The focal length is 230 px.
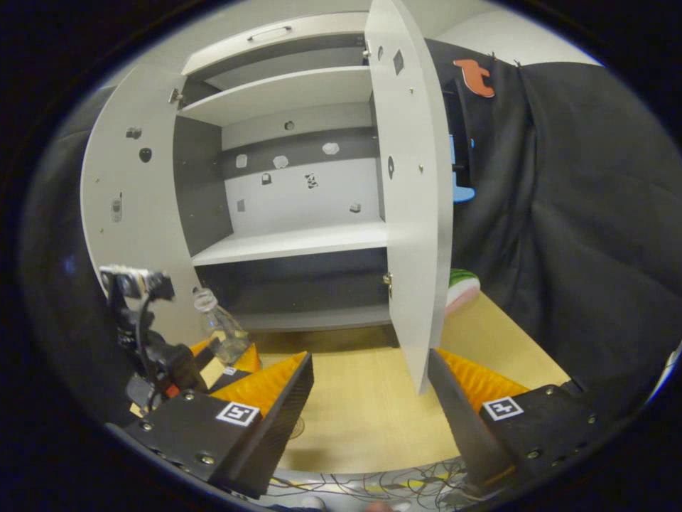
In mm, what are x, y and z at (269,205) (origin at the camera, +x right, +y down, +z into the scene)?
(-239, -190, 712)

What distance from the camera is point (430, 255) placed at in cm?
20.9

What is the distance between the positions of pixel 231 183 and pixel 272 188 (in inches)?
6.27

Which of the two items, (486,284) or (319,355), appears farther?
(486,284)

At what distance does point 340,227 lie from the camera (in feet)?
2.039

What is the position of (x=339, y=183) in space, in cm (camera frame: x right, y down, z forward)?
(-0.9, -25.7, 68.2)

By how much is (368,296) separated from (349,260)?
18.5 cm

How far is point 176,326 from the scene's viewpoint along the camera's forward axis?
39.1 cm

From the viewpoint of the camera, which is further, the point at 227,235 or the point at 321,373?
the point at 227,235

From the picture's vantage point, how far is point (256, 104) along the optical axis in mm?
482

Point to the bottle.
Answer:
(220,328)

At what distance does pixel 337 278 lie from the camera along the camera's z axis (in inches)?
29.59

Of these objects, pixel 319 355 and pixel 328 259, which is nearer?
pixel 319 355

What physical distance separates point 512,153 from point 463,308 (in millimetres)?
728

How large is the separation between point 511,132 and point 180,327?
1306mm

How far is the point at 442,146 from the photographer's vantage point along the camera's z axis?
15.6 cm

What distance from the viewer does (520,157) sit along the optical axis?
2.050 ft

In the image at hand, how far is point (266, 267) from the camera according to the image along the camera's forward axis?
0.791 metres
